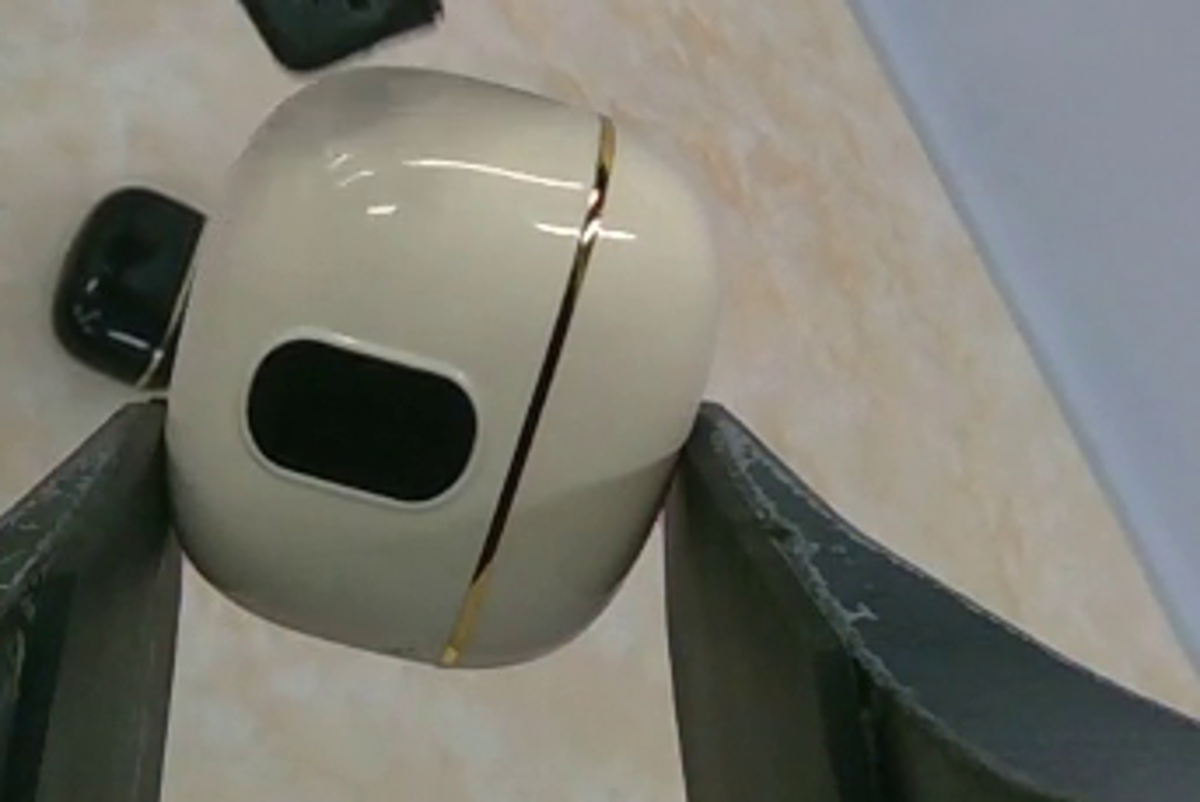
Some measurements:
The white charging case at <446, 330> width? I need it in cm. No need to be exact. 4 cm
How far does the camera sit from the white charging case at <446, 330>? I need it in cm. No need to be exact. 12 cm
